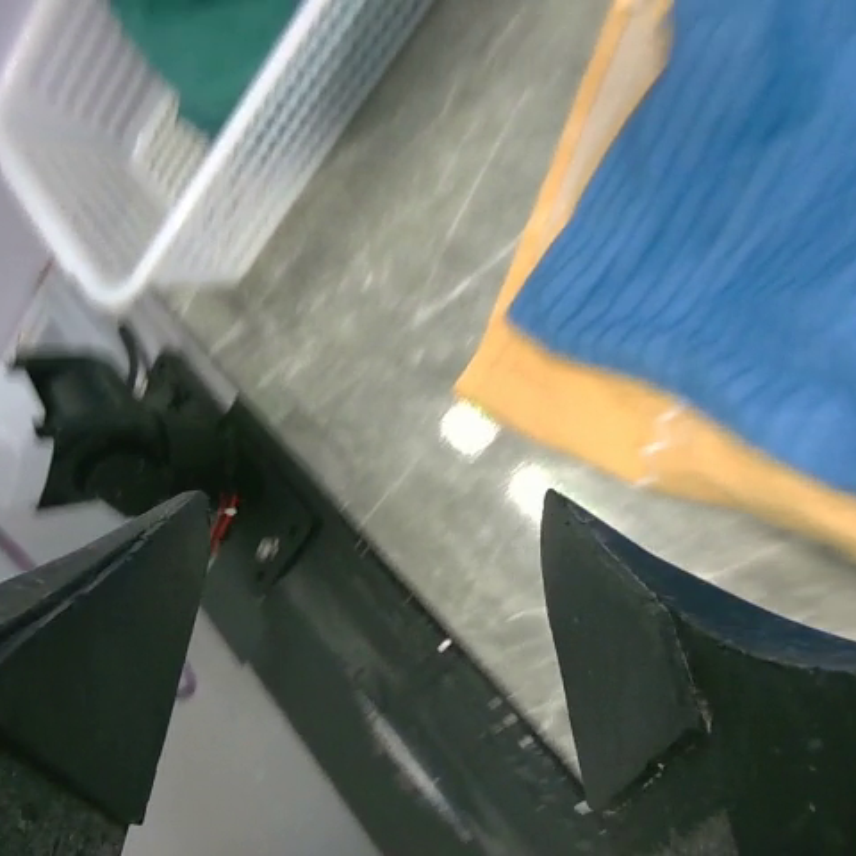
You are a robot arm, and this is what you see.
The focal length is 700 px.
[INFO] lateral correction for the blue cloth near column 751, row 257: Right 16.5 centimetres.
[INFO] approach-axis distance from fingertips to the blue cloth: 17.9 centimetres.
